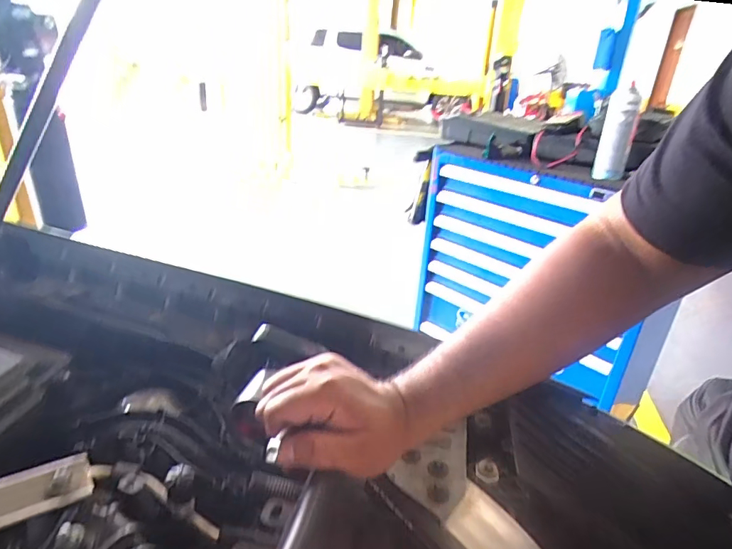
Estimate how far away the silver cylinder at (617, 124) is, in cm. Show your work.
Edge pixels: (631, 81), (607, 180)
Actual size ≈ 24.0 cm
Apparent size = √((631 - 607)² + (180 - 81)²) = 102 px
Focal length ≈ 460 px
Depth = focal length × actual size / apparent size = 460 × 24.0 / 102 = 108.2 cm
